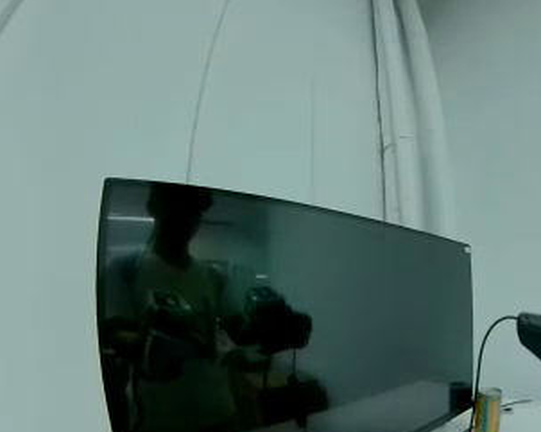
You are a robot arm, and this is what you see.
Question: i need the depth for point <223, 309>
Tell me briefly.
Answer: 262 mm or so.

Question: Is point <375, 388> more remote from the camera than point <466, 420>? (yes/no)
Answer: No

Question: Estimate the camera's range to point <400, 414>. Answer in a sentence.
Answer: The depth is 296 mm.

